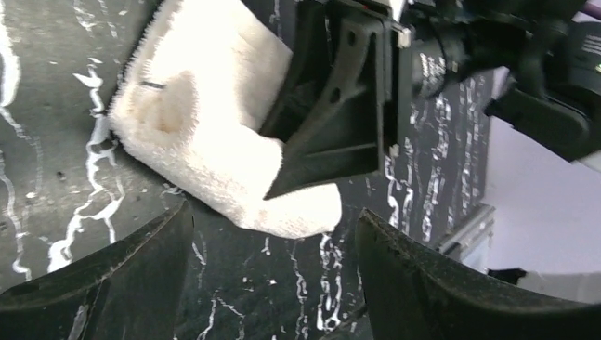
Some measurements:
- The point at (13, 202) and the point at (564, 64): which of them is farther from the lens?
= point at (564, 64)
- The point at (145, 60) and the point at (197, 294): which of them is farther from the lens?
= point at (197, 294)
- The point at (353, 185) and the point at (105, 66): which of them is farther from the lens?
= point at (353, 185)
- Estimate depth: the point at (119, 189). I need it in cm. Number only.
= 22.2
